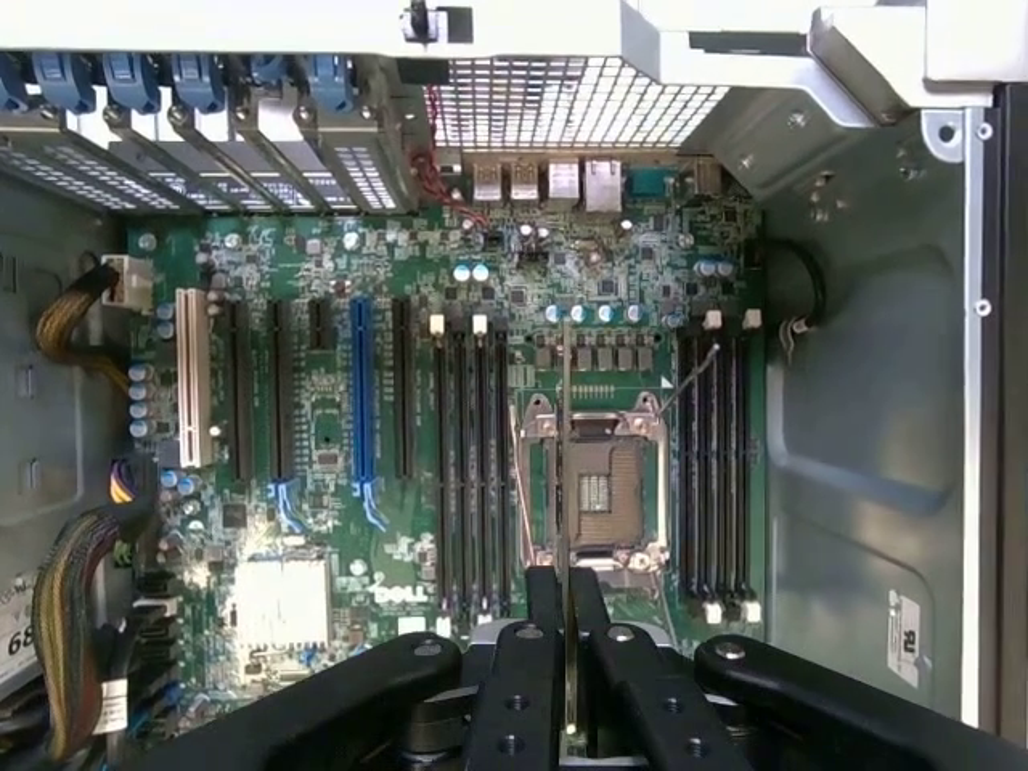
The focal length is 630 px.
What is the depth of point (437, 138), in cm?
27.1
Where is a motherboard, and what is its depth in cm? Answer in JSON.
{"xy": [358, 386], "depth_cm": 31.1}
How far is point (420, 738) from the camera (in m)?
0.094
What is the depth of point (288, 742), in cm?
7.7
